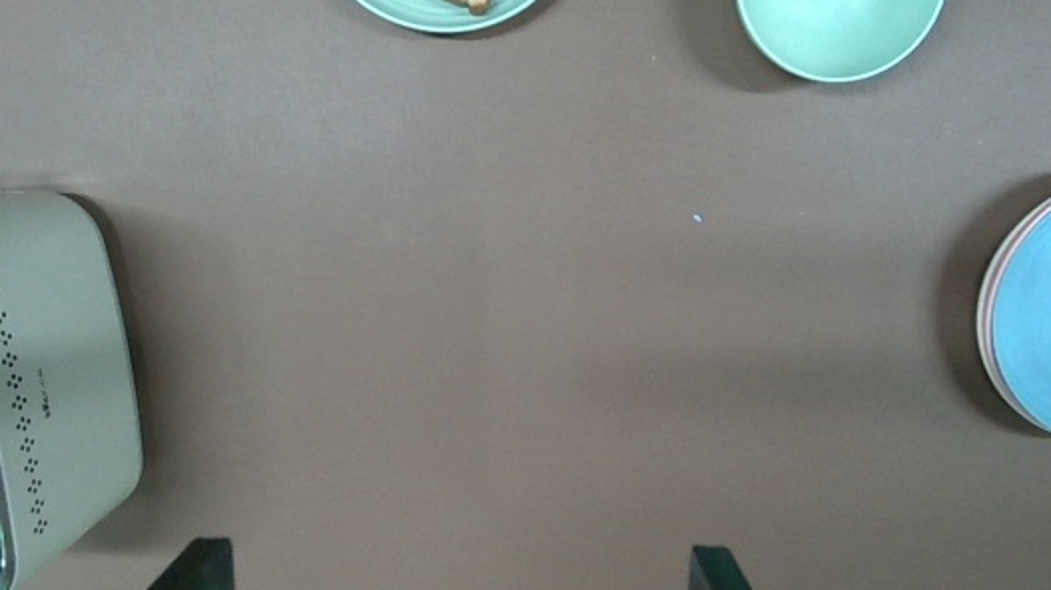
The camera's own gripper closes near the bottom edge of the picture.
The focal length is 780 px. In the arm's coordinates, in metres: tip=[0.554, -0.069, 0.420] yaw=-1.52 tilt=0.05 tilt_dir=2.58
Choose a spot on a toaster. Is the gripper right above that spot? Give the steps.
Toaster: pixel (0, 397)
Where the gripper would land: (514, 305)
Offset right in the image ≈ -0.294 m
Offset up in the image ≈ -0.027 m
Image right, in the arm's axes = (cos(yaw), sin(yaw)) = (cos(-1.52), sin(-1.52)) = (0.051, -0.999)
Image up, in the arm's axes = (-sin(yaw), cos(yaw)) = (0.999, 0.051)
Move = offset right × image right + offset up × image up = -0.294 × (0.051, -0.999) + (-0.027) × (0.999, 0.051) = (-0.042, 0.292) m
New position = tip + move = (0.554, -0.069) + (-0.042, 0.292) = (0.512, 0.223) m
Distance to move = √((-0.042)² + 0.292²) = 0.295 m
Lined up (within 0.02 m)? 0.295 ≥ 0.02, so no
